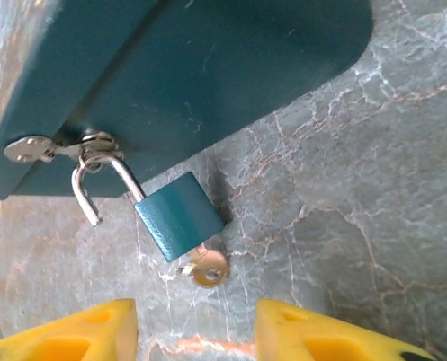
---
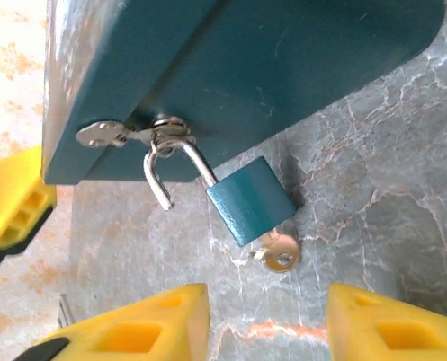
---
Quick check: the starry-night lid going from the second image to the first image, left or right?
Left.
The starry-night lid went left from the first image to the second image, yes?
No.
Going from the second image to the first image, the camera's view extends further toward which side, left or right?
Right.
